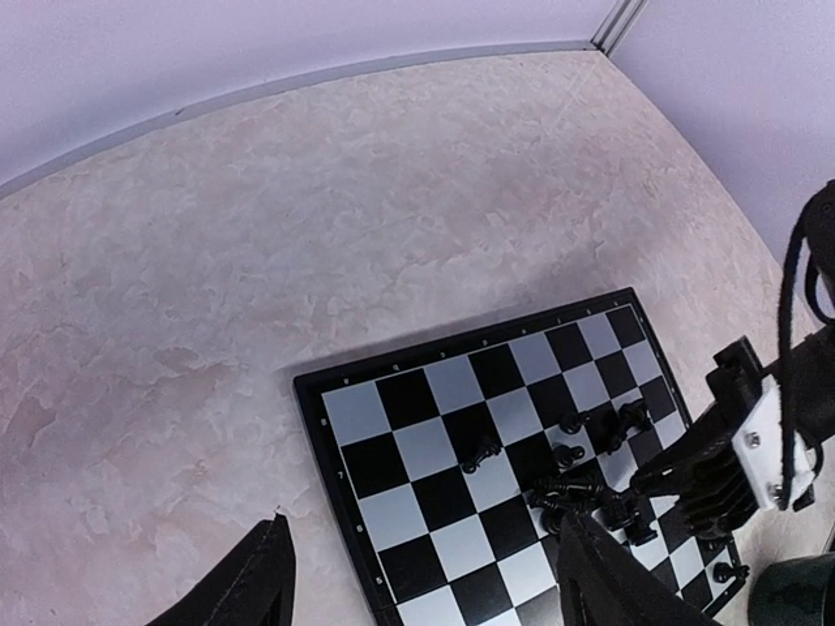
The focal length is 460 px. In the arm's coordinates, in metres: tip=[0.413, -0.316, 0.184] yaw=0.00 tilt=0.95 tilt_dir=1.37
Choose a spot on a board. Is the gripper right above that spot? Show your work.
Board: pixel (448, 544)
Going straight down, the gripper lands at: (346, 535)
Offset right in the picture ~ 0.058 m
Offset up in the picture ~ -0.006 m
Picture right, in the arm's axes = (cos(yaw), sin(yaw)) = (cos(0.00), sin(0.00)) = (1.000, 0.000)
Picture up, in the arm's axes = (-sin(yaw), cos(yaw)) = (0.000, 1.000)
Move = offset right * picture right + offset up * picture up = 0.058 * (1.000, 0.000) + (-0.006) * (0.000, 1.000) = (0.058, -0.006) m
Goal = tip + move = (0.413, -0.316) + (0.058, -0.006) = (0.471, -0.322) m
Distance to move = sqrt(0.058**2 + (-0.006)**2) = 0.058 m
Lined up (within 0.02 m)? 0.058 >= 0.02, so no
